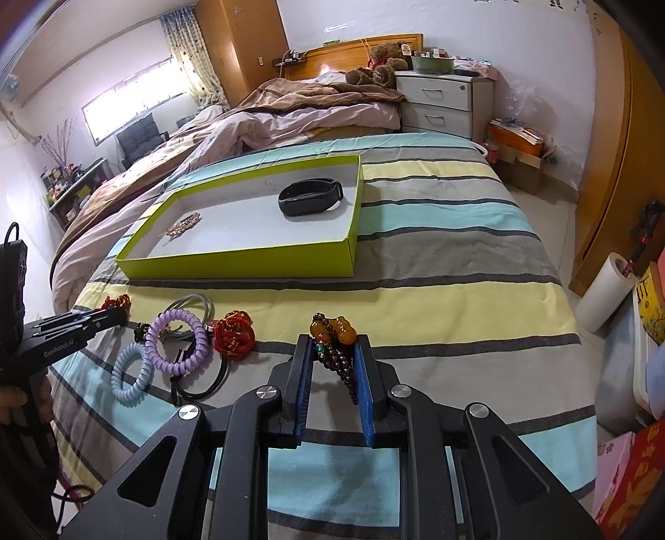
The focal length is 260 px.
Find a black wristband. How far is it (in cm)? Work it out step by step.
Pixel: (315, 195)
Edge pixels: (278, 201), (343, 192)
Span in the image = √((343 − 278)² + (201 − 192)²) = 66 px
Real span ≈ 6.4 cm
Distance from the camera = focal length × real span / span in the image = 260 × 6.4 / 66 = 25.2 cm
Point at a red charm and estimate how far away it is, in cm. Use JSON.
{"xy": [234, 340], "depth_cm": 15.1}
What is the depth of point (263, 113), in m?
0.841
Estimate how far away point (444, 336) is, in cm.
13.8
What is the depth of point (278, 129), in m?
0.849
